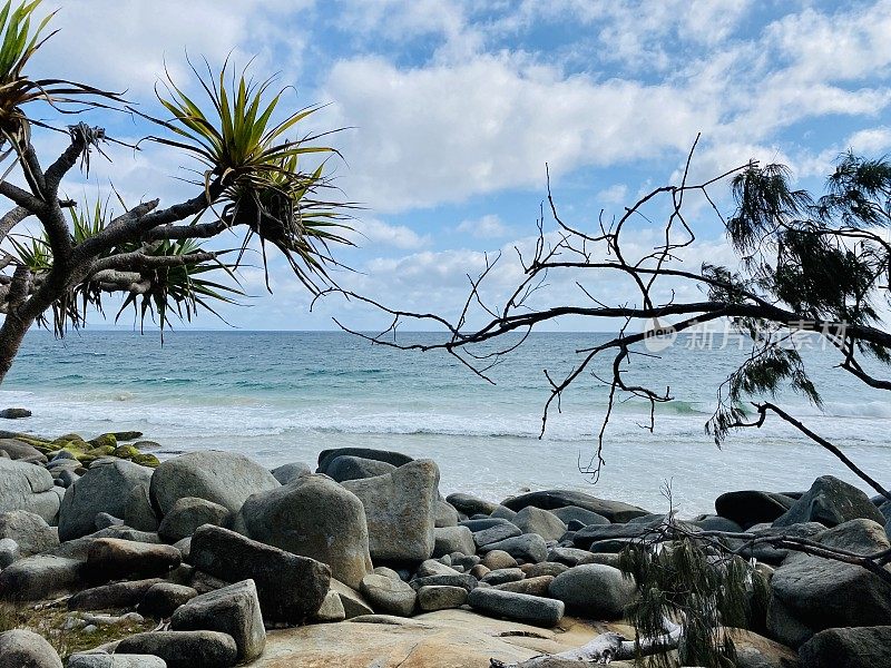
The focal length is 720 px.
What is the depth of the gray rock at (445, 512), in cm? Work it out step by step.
Endpoints: (440, 496), (440, 527)
Real span ≈ 40.2 cm
Span in the image = 527 - 496 = 31 px
Depth = focal length × real span / span in the image = 720 × 40.2 / 31 = 933.7 cm
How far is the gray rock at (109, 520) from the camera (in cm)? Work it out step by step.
Endpoints: (94, 526), (123, 520)
Real span ≈ 26.8 cm
Span in the image = √((123 - 94)² + (526 - 520)²) = 30 px
Depth = focal length × real span / span in the image = 720 × 26.8 / 30 = 643.2 cm
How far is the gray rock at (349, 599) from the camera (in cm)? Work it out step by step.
Endpoints: (332, 578), (362, 615)
Real span ≈ 33.9 cm
Span in the image = √((362 - 332)² + (615 - 578)²) = 48 px
Depth = focal length × real span / span in the image = 720 × 33.9 / 48 = 508.5 cm
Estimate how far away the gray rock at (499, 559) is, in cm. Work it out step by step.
Endpoints: (481, 562), (514, 558)
Real span ≈ 34.6 cm
Span in the image = √((514 - 481)² + (562 - 558)²) = 33 px
Depth = focal length × real span / span in the image = 720 × 34.6 / 33 = 754.9 cm
